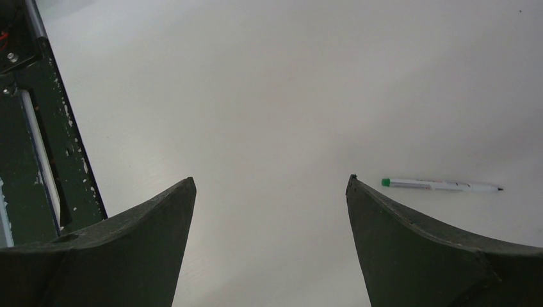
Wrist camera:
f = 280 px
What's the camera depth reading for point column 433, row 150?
It's 33.8 cm away.
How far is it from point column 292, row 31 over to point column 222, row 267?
They're about 33.5 cm apart.
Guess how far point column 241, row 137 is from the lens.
Estimated at 36.9 cm.
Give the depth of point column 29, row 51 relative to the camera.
About 43.4 cm.
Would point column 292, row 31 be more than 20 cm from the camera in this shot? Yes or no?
yes
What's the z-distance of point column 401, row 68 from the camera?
The camera is 37.0 cm from point column 401, row 68.
